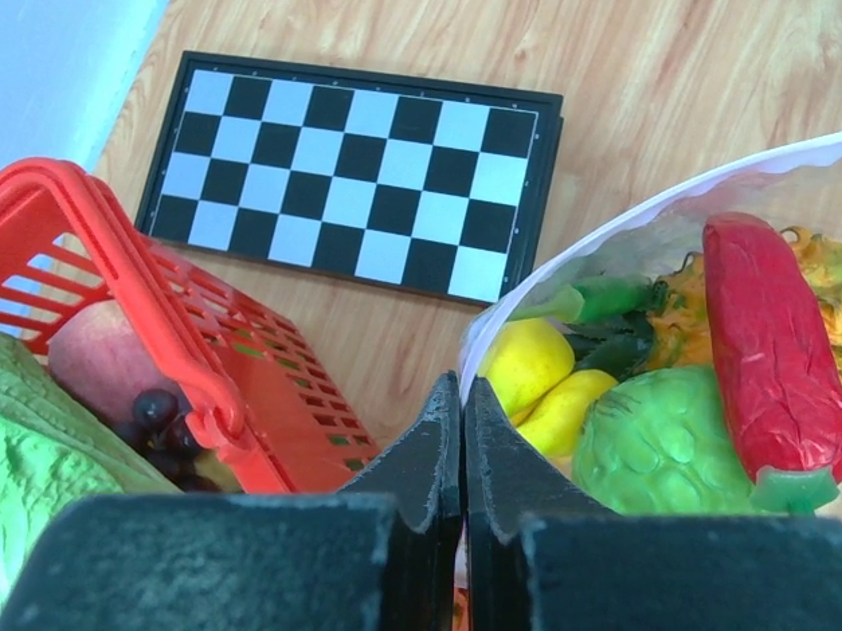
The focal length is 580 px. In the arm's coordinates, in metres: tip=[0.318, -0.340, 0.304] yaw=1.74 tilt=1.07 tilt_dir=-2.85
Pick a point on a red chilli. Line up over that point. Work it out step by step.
Red chilli: pixel (774, 359)
Where the gripper would land: (547, 406)
Offset right in the image ≈ 0.079 m
Offset up in the image ≈ 0.008 m
Image right, in the arm's axes = (cos(yaw), sin(yaw)) = (cos(1.74), sin(1.74)) = (-0.168, 0.986)
Image up, in the arm's axes = (-sin(yaw), cos(yaw)) = (-0.986, -0.168)
Move = offset right * image right + offset up * image up = 0.079 * (-0.168, 0.986) + 0.008 * (-0.986, -0.168) = (-0.021, 0.077) m
New position = tip + move = (0.318, -0.340) + (-0.021, 0.077) = (0.297, -0.263) m
Length of the move = sqrt((-0.021)^2 + 0.077^2) = 0.080 m
Lined up already (within 0.02 m)? 0.080 >= 0.02, so no
